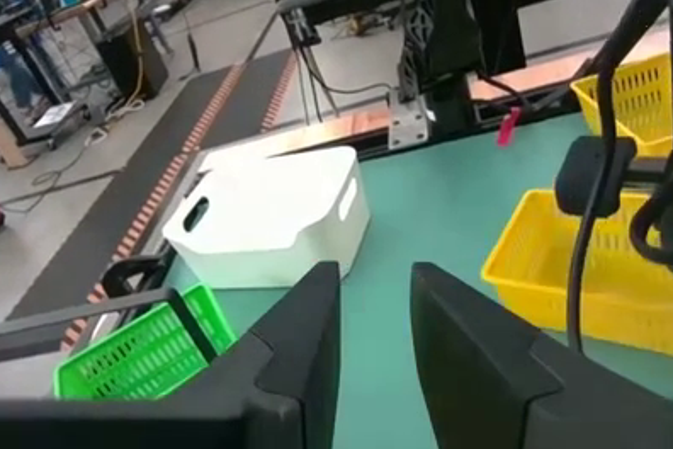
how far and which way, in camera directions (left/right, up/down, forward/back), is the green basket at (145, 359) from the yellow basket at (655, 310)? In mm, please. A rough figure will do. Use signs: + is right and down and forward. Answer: (-383, 80, 155)
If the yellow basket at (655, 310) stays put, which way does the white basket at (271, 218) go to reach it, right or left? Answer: right
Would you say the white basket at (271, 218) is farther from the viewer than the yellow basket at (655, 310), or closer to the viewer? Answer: farther
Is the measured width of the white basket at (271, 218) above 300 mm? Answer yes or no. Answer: no
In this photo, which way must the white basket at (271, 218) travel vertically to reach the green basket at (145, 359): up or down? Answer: down
